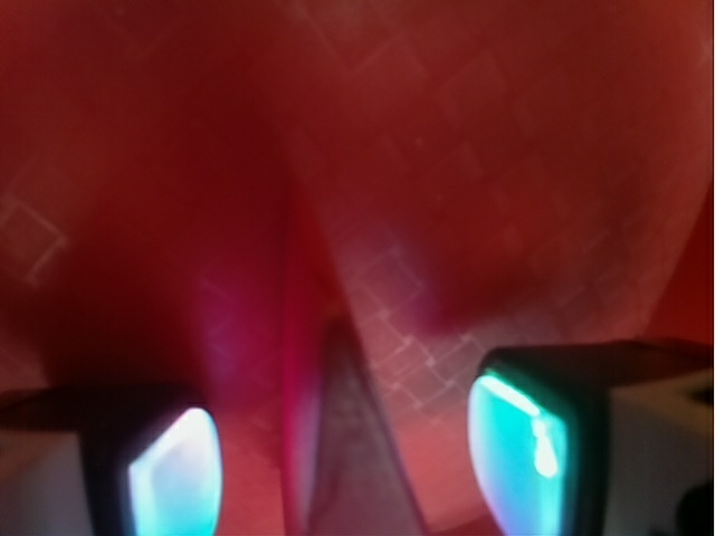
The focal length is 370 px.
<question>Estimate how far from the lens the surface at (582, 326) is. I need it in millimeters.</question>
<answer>Around 82 millimeters.</answer>
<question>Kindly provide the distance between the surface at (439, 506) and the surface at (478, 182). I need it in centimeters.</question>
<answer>Around 8.8 centimeters.</answer>
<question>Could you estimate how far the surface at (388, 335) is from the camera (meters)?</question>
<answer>Around 0.072 meters.</answer>
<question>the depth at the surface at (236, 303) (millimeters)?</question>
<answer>Around 63 millimeters.</answer>
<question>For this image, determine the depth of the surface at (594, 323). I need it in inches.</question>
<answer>Around 3.2 inches.</answer>
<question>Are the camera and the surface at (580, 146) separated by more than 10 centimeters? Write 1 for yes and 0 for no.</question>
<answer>0</answer>
